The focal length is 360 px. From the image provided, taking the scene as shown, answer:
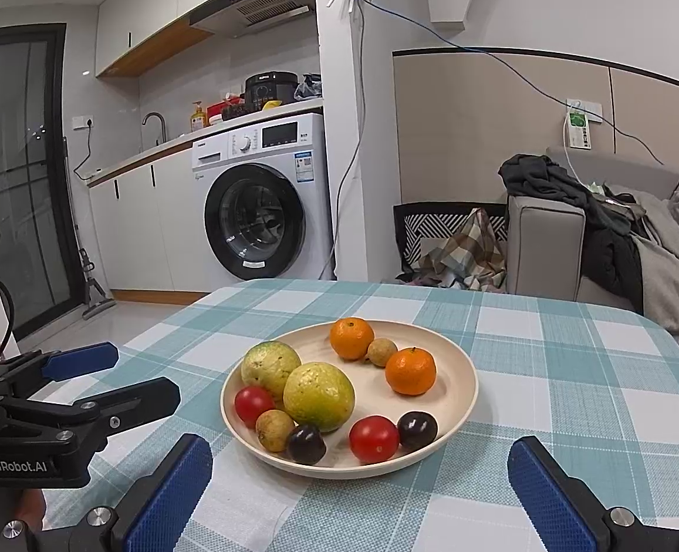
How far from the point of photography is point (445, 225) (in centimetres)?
159.8

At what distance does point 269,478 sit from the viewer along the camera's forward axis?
0.662 ft

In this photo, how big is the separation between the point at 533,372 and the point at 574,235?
27.00 inches

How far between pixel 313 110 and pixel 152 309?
1454 millimetres

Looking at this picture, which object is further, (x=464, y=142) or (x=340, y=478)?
(x=464, y=142)

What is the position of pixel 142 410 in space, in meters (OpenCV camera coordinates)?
(-0.089, 0.055, 0.135)

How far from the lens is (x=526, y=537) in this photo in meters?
0.13

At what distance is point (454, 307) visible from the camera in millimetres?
436

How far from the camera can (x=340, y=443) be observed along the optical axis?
8.83 inches

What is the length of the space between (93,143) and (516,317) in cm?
262.9

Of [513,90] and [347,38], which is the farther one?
[513,90]

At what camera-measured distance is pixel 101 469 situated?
20.7cm

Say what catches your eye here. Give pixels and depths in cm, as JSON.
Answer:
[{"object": "kitchen counter", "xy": [167, 145], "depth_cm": 156.8}]

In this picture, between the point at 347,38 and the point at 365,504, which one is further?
the point at 347,38

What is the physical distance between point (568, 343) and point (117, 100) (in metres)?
2.84

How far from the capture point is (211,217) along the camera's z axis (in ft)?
4.69

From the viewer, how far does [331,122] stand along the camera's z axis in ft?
3.91

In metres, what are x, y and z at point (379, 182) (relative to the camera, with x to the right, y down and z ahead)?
(0.153, -0.376, 1.402)
